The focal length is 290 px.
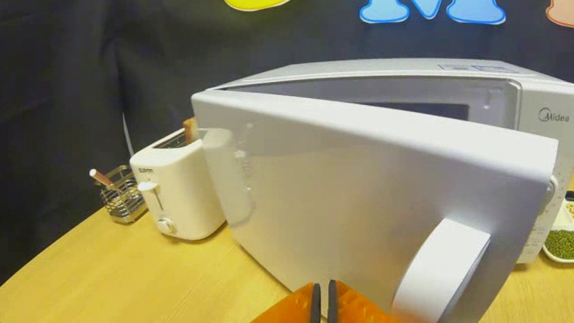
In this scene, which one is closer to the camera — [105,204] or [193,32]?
[105,204]

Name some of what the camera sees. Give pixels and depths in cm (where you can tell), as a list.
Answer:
- broad white handle (441, 279)
- small wire basket (123, 199)
- cream toaster (179, 190): 38.9 cm
- wooden table (108, 302): 31.4 cm
- white microwave (464, 92): 18.4 cm

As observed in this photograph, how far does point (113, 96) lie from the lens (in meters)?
0.832

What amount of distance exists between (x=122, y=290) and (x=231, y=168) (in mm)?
288

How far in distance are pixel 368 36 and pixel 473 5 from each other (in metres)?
0.261

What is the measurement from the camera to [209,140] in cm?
29.6

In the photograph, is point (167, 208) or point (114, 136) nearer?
point (167, 208)

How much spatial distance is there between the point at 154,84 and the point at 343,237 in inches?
33.75

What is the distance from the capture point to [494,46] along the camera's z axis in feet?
1.544

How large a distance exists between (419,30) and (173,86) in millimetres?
683

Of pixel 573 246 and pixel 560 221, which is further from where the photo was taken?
pixel 560 221

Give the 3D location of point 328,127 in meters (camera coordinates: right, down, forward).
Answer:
(0.020, -0.019, 0.140)

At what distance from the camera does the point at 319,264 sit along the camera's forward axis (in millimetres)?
199

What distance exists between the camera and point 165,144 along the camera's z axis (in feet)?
1.436

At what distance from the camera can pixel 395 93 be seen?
0.207 metres

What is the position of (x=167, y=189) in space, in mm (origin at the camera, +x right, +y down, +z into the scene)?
(-169, 42, 385)

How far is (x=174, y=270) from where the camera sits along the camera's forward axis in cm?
36.5

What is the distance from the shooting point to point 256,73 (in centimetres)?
72.1
